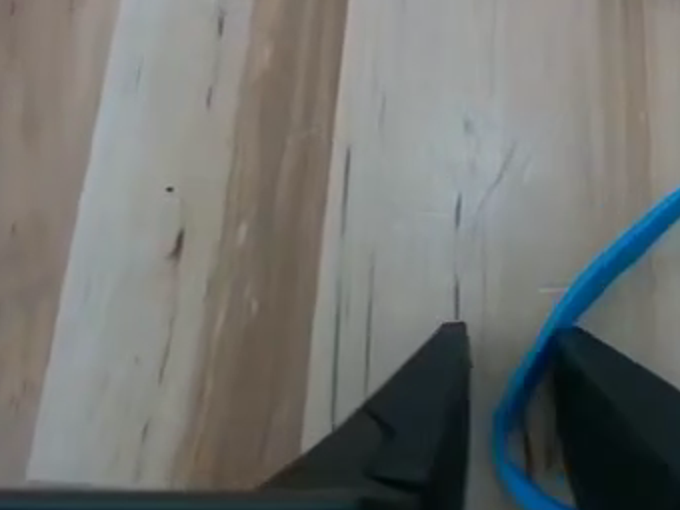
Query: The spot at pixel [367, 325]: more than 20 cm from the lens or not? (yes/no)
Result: no
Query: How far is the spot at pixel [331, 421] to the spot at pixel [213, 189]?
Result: 4.5 cm
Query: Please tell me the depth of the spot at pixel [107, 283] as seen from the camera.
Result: 12.1 cm
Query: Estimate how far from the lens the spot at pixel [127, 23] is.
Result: 12.7 cm
